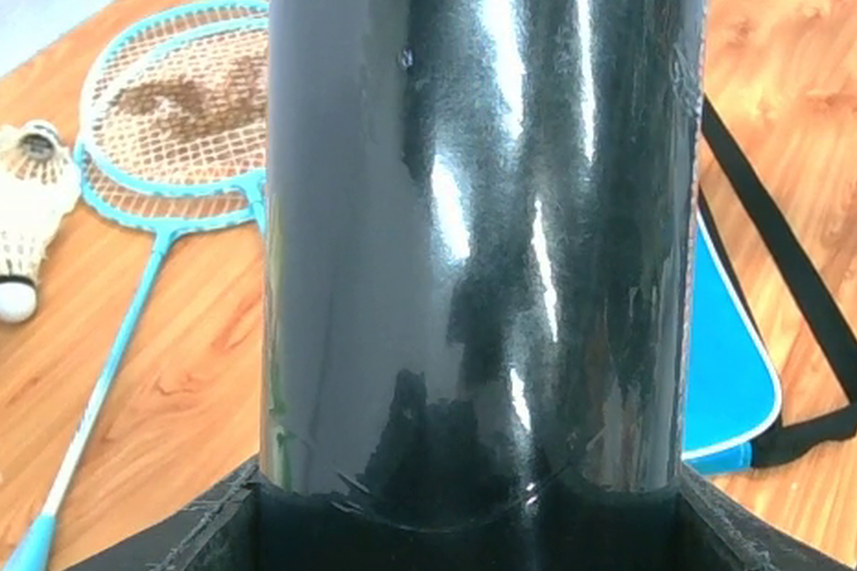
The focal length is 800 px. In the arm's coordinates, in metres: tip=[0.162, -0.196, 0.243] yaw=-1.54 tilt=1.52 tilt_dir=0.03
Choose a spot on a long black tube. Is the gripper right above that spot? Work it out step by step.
Long black tube: pixel (485, 50)
Where the gripper would land: (467, 473)
Offset right in the image: about 0.008 m
Offset up in the image: about 0.010 m
Image right, in the arm's axes = (cos(yaw), sin(yaw)) = (cos(-1.54), sin(-1.54)) = (0.031, -1.000)
Image up, in the arm's axes = (-sin(yaw), cos(yaw)) = (1.000, 0.031)
Move = offset right * image right + offset up * image up = 0.008 * (0.031, -1.000) + 0.010 * (1.000, 0.031) = (0.010, -0.008) m
Goal = tip + move = (0.162, -0.196) + (0.010, -0.008) = (0.172, -0.204) m
Distance to move = sqrt(0.010^2 + (-0.008)^2) = 0.013 m
Lined up (within 0.02 m)? 0.013 < 0.02, so yes
